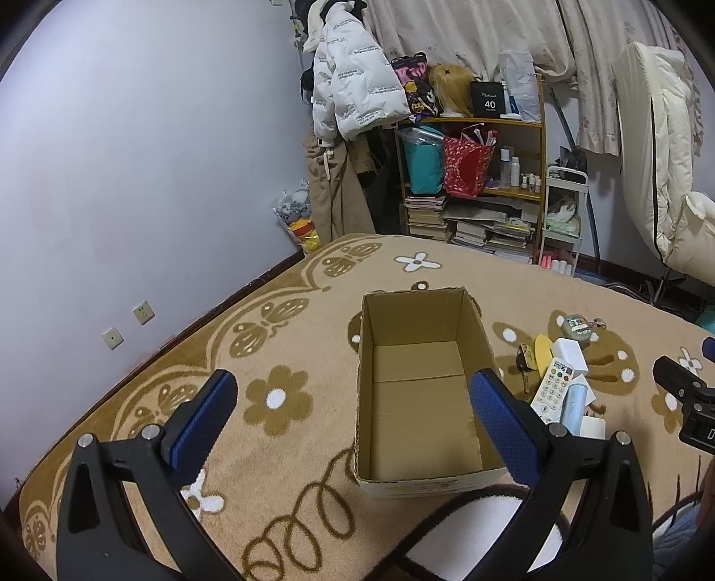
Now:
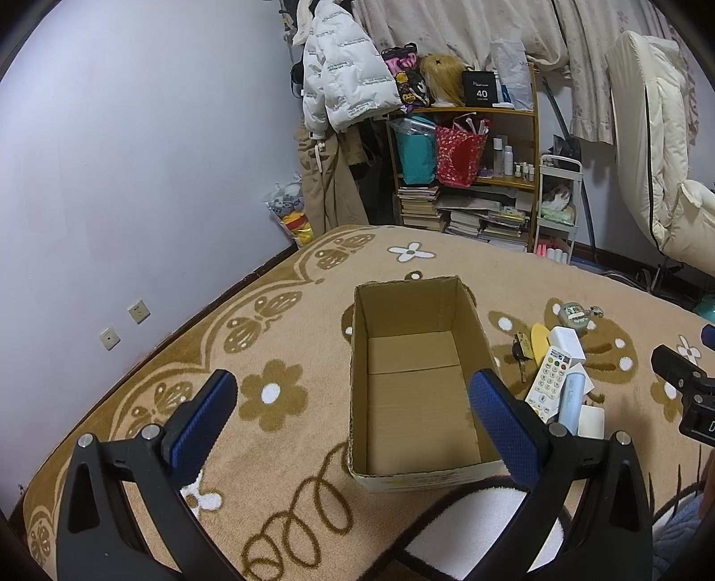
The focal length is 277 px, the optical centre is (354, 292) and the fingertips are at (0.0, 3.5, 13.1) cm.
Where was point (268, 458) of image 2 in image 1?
[270, 462]
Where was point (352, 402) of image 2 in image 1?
[359, 409]
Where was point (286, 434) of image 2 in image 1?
[289, 439]
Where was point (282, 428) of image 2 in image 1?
[285, 433]
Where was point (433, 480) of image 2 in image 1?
[434, 487]
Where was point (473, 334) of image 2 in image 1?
[478, 344]
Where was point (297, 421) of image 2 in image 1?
[300, 427]
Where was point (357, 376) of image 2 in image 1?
[364, 384]
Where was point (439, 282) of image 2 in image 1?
[445, 292]
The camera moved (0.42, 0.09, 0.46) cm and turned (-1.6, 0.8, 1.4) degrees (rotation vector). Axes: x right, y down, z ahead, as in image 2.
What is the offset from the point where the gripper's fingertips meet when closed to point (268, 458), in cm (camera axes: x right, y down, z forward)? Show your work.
Same point in image 1: (270, 462)
Lens distortion: too large to triangulate
Depth by eye ≈ 29.8 cm
Right of the camera ≈ -11.0 cm
Down from the camera ≈ 21.4 cm
From the fingertips = (right, down, depth) − fingertips = (-11.0, 21.4, 29.8) − (0.0, 3.5, 13.1) = (-11.0, 17.9, 16.7) cm
Between the fingers? no
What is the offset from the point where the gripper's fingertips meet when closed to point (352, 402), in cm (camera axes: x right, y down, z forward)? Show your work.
Same point in image 1: (359, 409)
Lens distortion: small
With the camera's turn undone = (359, 409) rotated by (1.6, -0.8, -1.4) degrees = (358, 400)
Shift in x = 358 − 352 = 6 px, too small to triangulate
Depth by eye ≈ 24.5 cm
Right of the camera ≈ -0.1 cm
Down from the camera ≈ 10.3 cm
From the fingertips = (right, down, depth) − fingertips = (-0.1, 10.3, 24.5) − (0.0, 3.5, 13.1) = (-0.1, 6.8, 11.4) cm
Between the fingers? no
